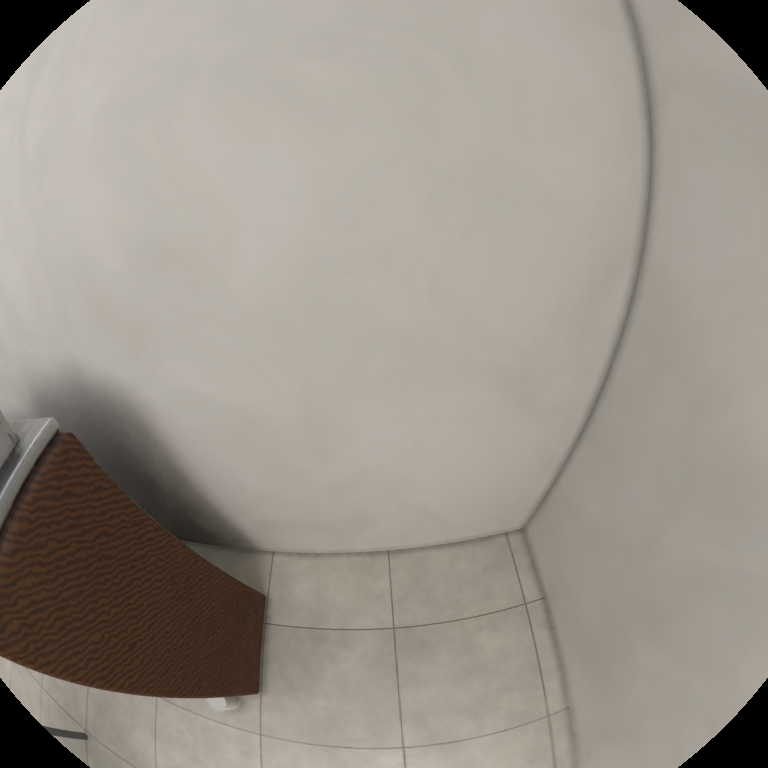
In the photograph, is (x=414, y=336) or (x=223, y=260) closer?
(x=223, y=260)

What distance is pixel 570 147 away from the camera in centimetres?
33.4

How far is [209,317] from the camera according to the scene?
1.693 feet

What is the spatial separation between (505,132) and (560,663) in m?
1.753

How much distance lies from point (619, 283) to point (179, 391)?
1.121 meters

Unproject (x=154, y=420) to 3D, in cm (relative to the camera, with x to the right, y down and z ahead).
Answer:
(-68.9, 11.0, 68.2)

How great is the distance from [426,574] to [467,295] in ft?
4.025

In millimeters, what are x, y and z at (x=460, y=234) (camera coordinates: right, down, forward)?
(134, -263, 454)

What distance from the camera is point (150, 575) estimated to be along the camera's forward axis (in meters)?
0.472

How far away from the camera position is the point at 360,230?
445 millimetres

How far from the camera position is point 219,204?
0.386 metres

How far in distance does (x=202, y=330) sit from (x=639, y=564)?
1.234 meters

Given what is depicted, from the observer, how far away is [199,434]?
72.0 centimetres

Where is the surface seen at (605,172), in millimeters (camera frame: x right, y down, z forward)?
(445, -425, 352)

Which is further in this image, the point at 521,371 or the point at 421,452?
the point at 421,452

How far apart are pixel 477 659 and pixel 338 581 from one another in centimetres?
73.8

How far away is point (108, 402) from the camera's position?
2.067ft

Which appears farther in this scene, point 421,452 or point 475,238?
point 421,452

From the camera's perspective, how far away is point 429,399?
0.681 meters

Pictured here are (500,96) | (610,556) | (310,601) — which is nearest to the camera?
(500,96)

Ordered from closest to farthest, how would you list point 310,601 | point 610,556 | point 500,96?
point 500,96 → point 610,556 → point 310,601

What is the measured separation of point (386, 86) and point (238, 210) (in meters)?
0.326

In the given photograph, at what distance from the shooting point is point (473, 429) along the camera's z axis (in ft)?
2.480
